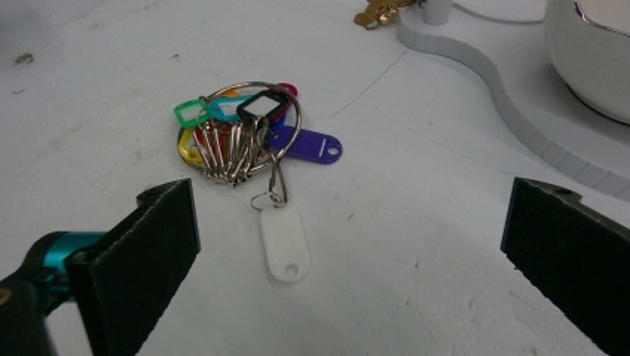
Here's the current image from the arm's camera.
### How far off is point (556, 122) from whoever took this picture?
approximately 0.189 meters

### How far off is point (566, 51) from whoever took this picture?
approximately 0.169 meters

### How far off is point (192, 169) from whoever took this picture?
approximately 0.209 meters

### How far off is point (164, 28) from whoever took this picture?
approximately 0.319 meters

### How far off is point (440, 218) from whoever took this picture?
approximately 0.175 meters

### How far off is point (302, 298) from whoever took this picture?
approximately 0.156 meters

